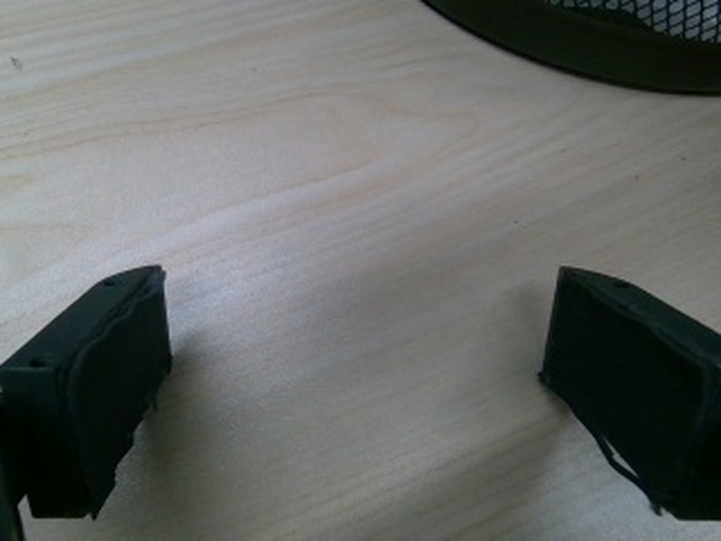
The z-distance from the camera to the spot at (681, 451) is 7 centimetres.
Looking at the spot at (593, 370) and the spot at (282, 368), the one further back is the spot at (282, 368).
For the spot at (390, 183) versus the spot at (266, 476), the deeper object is the spot at (390, 183).
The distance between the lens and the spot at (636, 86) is 15 centimetres.
